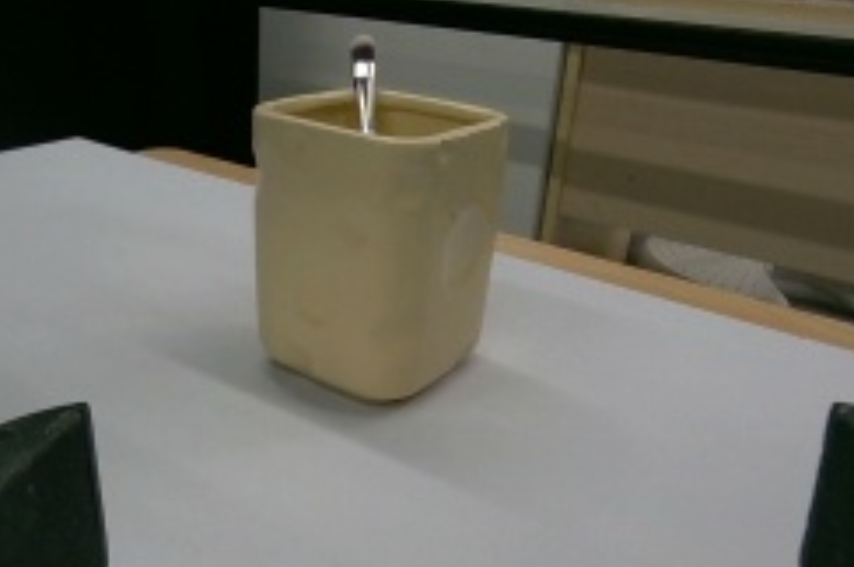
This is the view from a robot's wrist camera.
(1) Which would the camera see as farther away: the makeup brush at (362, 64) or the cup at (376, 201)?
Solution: The makeup brush is the more distant one.
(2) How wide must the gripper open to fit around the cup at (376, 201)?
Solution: Approximately 9.5 centimetres.
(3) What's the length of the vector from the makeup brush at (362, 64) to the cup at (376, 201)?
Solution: I get 9.0 centimetres.
